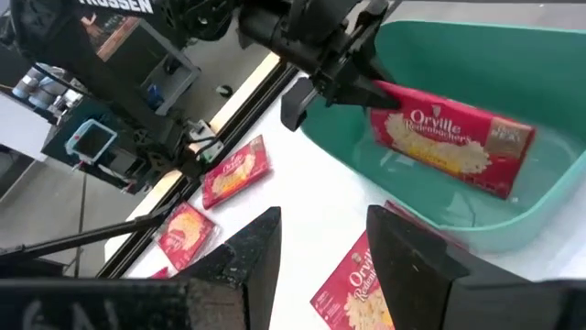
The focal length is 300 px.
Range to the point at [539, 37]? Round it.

0.25 m

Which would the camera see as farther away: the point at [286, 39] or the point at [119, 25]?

the point at [119, 25]

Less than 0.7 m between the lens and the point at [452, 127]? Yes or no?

yes

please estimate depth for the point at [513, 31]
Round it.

0.26 m

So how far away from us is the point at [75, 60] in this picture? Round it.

0.42 m

